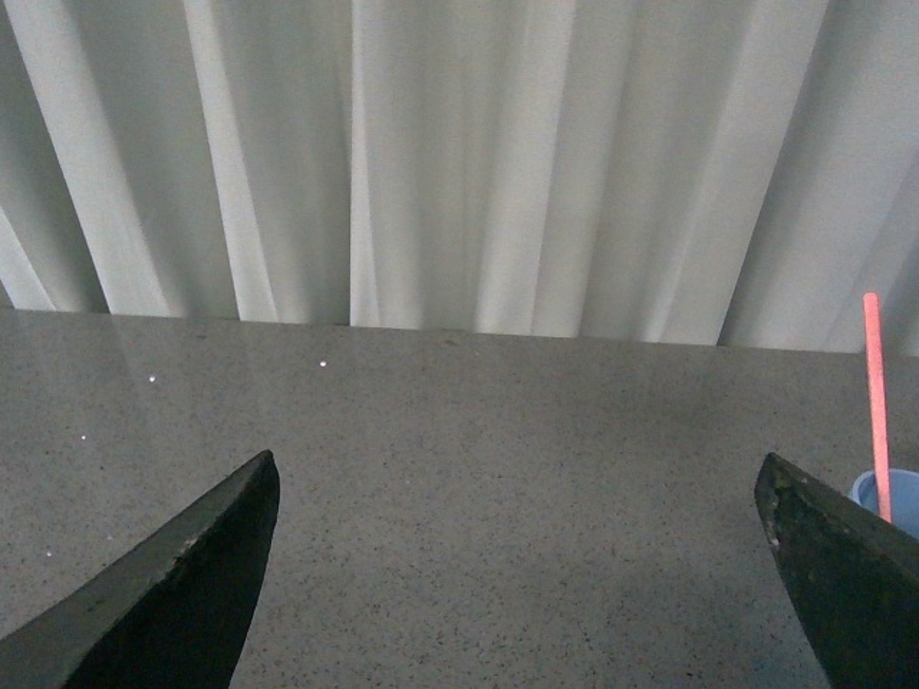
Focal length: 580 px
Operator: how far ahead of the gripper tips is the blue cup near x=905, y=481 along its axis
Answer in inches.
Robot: Around 7.3 inches to go.
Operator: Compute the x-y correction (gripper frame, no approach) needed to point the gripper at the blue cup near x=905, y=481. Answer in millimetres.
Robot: Aligning the claw with the blue cup near x=905, y=481 in the tool frame takes 268 millimetres to the right and 175 millimetres down.
